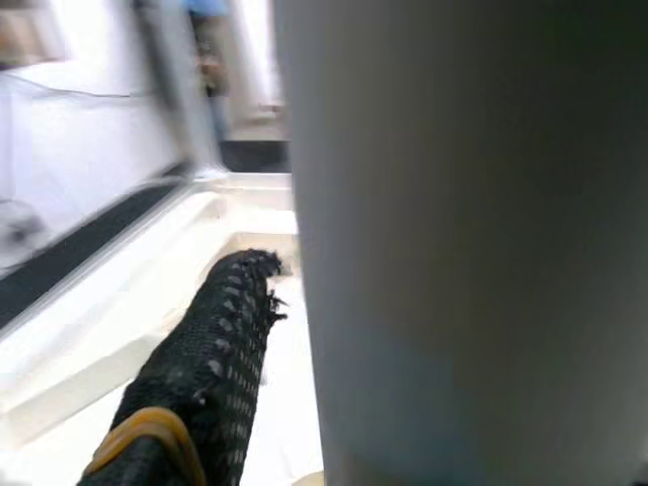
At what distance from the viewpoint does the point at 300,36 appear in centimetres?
4.2

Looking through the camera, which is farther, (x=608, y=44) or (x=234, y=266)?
(x=234, y=266)

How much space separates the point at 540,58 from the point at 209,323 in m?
0.059

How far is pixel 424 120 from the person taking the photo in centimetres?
4.0

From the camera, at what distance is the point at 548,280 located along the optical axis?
46 millimetres

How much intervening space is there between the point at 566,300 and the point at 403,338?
20 millimetres

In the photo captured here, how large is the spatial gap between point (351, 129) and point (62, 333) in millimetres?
393

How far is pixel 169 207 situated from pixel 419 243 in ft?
1.789

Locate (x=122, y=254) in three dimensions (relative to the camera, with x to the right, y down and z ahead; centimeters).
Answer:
(-22.1, 2.0, 44.1)

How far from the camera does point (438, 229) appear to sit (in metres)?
0.045

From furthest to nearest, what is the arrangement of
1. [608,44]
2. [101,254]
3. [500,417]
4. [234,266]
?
[101,254]
[234,266]
[500,417]
[608,44]

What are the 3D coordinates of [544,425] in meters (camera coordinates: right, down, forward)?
(0.031, 0.027, 0.057)

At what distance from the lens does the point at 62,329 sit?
34.9 centimetres

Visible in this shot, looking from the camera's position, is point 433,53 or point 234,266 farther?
point 234,266

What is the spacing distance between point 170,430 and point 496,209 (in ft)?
0.173

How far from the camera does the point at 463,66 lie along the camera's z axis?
0.038 m

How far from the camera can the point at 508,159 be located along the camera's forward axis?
0.133 feet

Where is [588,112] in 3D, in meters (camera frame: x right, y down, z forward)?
(0.025, -0.012, 0.038)

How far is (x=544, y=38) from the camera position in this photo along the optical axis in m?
0.036

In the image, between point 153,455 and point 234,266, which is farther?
point 234,266

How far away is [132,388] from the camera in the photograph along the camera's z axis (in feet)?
0.209

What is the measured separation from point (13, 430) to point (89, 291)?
137 mm

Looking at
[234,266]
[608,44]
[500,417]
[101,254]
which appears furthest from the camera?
[101,254]
